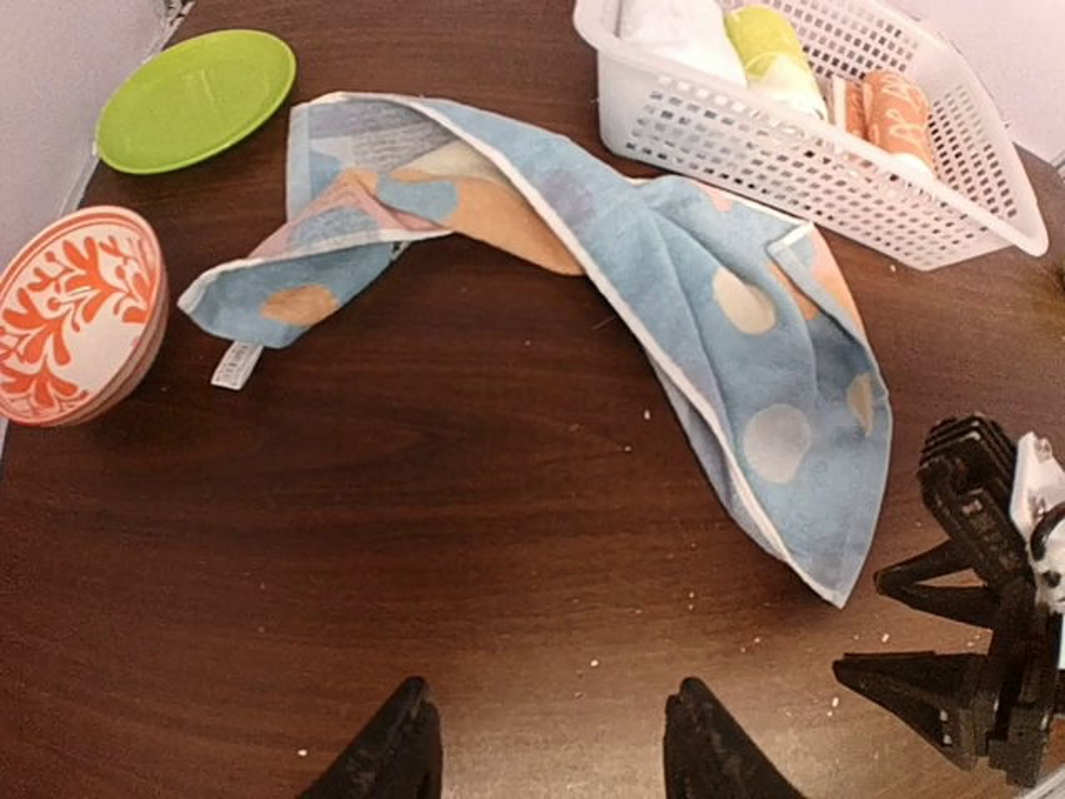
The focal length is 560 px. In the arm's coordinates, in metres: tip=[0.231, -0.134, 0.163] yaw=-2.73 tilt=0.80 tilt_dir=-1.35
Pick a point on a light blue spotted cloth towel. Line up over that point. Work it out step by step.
Light blue spotted cloth towel: at (726, 287)
Where the gripper would land: (486, 653)
Gap right in the image ≈ 0.122 m
Gap up in the image ≈ 0.187 m
Image right, in the arm's axes = (cos(yaw), sin(yaw)) = (cos(-2.73), sin(-2.73)) = (-0.916, -0.400)
Image up, in the arm's axes = (-sin(yaw), cos(yaw)) = (0.400, -0.916)
Move = gap right * image right + gap up * image up = 0.122 * (-0.916, -0.400) + 0.187 * (0.400, -0.916) = (-0.037, -0.220) m
Goal = tip + move = (0.231, -0.134) + (-0.037, -0.220) = (0.194, -0.354) m
Distance to move = sqrt((-0.037)^2 + (-0.220)^2) = 0.223 m
Lined up before the move (within 0.02 m)? 0.223 >= 0.02, so no
